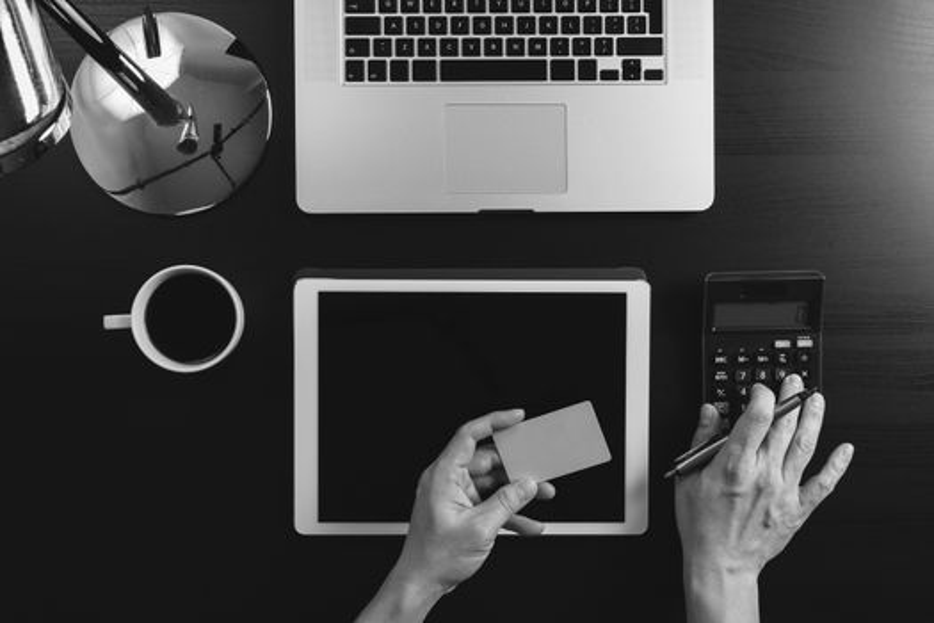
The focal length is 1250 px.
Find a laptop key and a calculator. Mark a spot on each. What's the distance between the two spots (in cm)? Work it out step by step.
Laptop key: pixel (495, 70), depth: about 103.7 cm
Calculator: pixel (760, 333), depth: about 105.1 cm
Offset across the image: about 31.3 cm
Depth offset = 105.1 - 103.7 = 1.4 cm
Total distance = sqrt(offset across the image^2 + depth offset^2) = sqrt(31.3^2 + 1.4^2) = 31.3 cm
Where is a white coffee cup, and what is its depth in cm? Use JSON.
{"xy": [143, 331], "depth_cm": 100.8}
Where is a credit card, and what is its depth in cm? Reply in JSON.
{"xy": [554, 444], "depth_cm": 104.4}
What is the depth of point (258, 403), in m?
1.076
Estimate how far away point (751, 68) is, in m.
1.069
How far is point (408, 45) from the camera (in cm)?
103.4
